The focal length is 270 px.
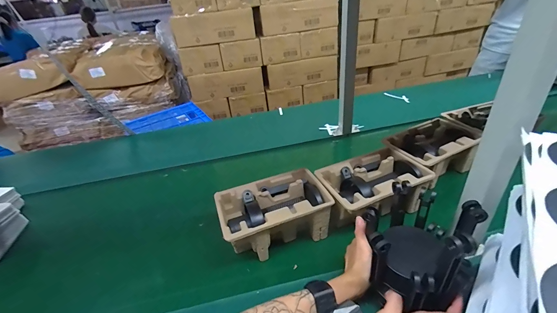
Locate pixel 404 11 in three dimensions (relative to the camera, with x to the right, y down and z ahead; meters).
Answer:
(0.952, -1.095, 2.014)

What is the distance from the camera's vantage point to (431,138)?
2.423 feet

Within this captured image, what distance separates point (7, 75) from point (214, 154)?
161.4 cm

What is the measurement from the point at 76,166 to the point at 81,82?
1.11 meters

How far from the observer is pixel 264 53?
178.5cm

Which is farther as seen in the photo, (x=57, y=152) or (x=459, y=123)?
(x=57, y=152)

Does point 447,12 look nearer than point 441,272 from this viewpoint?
No

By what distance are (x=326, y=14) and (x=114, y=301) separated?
181.0 cm

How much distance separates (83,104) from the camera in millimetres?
1817

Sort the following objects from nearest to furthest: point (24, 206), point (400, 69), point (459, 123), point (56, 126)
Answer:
point (459, 123), point (24, 206), point (56, 126), point (400, 69)

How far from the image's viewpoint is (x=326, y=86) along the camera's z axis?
1953 mm

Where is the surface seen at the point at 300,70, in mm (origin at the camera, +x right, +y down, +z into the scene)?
(148, -592, 1831)

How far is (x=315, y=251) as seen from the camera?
0.57m

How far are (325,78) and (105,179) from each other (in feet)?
4.92

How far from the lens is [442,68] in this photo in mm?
2404

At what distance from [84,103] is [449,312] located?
2.21 m

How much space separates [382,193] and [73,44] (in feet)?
9.14

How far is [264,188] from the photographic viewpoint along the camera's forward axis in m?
0.60

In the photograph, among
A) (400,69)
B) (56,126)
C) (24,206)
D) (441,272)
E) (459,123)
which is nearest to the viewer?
(441,272)

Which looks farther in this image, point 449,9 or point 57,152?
point 449,9

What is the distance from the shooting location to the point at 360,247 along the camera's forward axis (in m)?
0.45

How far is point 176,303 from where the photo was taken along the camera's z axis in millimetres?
520

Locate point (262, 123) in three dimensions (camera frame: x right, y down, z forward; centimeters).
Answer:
(-6.8, -14.5, 115.9)
